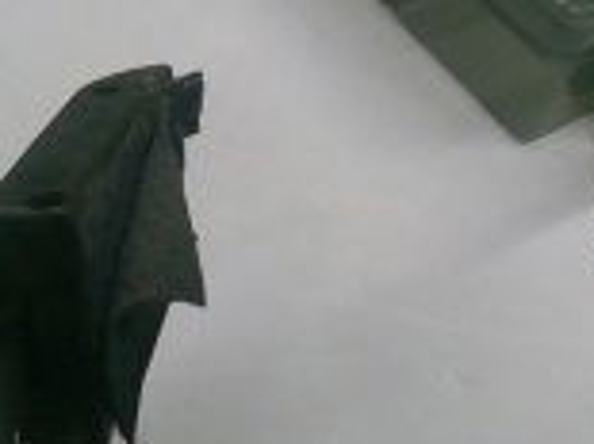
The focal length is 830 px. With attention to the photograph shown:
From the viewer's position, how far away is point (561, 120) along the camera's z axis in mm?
222

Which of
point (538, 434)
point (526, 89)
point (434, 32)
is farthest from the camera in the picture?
point (434, 32)

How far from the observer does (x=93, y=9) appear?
24.4 cm

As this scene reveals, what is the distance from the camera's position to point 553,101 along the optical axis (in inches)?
8.34

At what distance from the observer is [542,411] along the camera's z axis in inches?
7.03

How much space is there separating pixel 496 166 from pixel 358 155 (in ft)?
0.12

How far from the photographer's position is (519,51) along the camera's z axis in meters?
0.21

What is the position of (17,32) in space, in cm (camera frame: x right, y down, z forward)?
(-7.8, -5.3, 23.6)

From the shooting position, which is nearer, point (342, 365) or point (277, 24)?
point (342, 365)

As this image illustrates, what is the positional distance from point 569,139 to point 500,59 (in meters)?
0.03

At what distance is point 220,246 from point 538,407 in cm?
8.0

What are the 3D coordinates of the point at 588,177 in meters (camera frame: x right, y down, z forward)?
(0.078, -0.012, 0.218)

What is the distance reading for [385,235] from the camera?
0.666ft

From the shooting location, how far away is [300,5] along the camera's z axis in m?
0.25

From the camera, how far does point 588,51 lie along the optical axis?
19.5cm

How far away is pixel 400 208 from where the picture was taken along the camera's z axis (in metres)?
0.21

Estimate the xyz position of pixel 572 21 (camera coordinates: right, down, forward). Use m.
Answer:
(0.064, -0.047, 0.187)

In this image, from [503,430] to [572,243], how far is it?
0.06 metres

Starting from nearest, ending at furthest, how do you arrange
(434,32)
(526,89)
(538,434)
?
(538,434) → (526,89) → (434,32)

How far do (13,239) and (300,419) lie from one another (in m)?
0.11

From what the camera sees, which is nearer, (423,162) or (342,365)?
(342,365)

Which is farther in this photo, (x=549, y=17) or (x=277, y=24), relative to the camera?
(x=277, y=24)

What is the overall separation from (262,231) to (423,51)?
0.265ft
